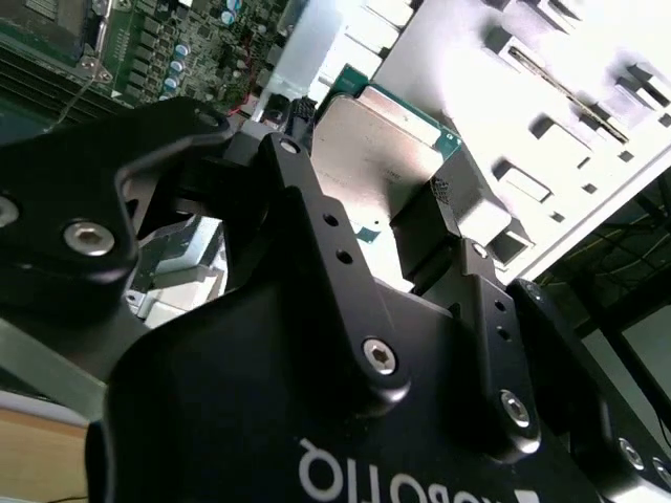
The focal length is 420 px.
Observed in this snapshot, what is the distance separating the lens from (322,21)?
156 millimetres

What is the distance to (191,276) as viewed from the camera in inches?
10.10

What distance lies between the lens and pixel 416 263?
5.73 inches

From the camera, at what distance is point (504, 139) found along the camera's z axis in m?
0.363

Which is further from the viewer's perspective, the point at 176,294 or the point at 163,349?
the point at 176,294

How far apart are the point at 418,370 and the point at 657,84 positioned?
361 millimetres

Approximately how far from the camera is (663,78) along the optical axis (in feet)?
1.091

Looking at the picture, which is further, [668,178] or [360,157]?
[668,178]

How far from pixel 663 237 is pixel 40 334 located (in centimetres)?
188.8

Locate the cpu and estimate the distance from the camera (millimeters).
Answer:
[384, 137], 146 millimeters

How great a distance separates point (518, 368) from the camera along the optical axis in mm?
87

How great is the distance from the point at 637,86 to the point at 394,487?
382 mm

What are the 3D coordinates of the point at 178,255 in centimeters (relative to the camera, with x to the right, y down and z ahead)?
(-9.3, 0.3, 25.1)

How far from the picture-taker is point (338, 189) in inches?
6.08

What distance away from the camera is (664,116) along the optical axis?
364 millimetres

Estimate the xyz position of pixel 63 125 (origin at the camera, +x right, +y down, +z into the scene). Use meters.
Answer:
(-0.213, -0.099, 0.325)

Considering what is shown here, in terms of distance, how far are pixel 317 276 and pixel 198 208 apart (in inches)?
1.88

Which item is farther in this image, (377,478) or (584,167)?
(584,167)
